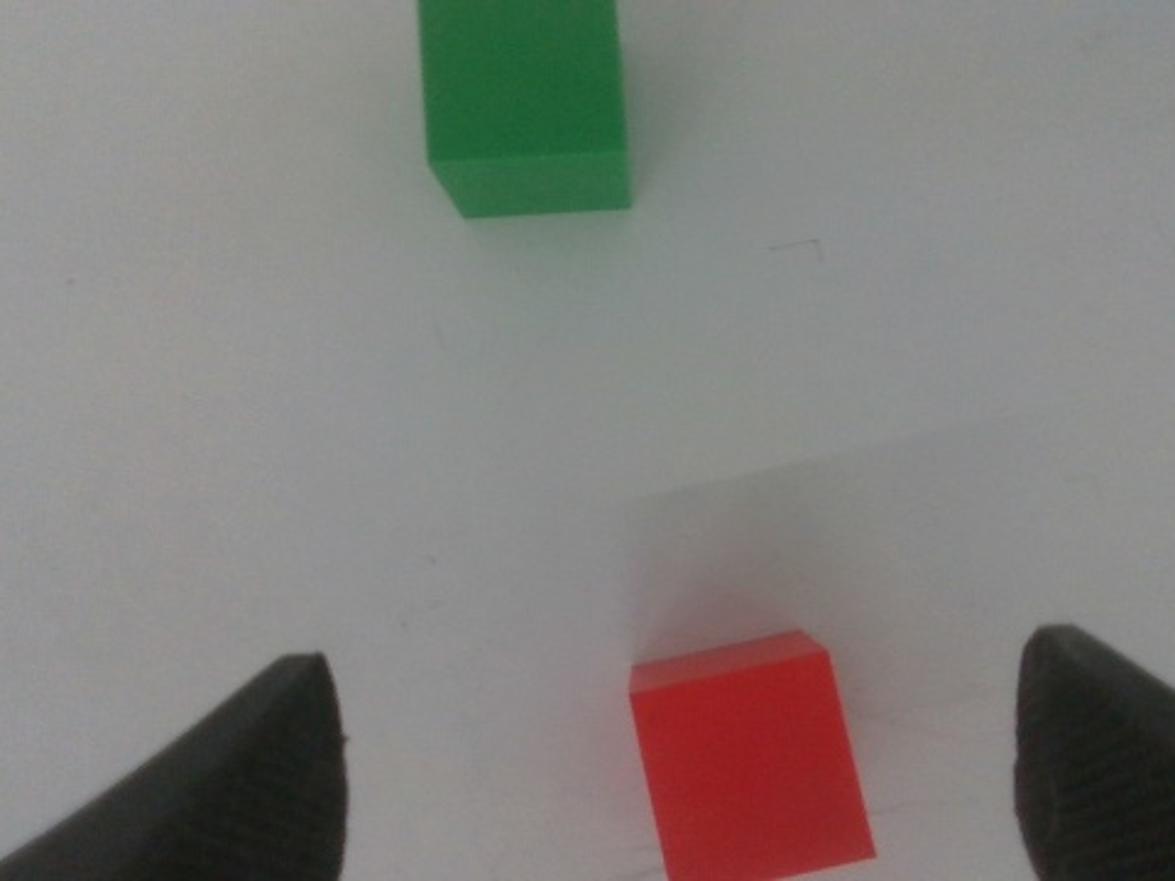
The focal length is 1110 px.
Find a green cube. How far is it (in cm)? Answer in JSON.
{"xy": [517, 104], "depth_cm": 25.3}
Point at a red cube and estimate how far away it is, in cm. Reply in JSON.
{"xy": [750, 752], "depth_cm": 24.4}
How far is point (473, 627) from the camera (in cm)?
30.8
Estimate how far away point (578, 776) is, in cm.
30.3
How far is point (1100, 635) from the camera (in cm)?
31.8
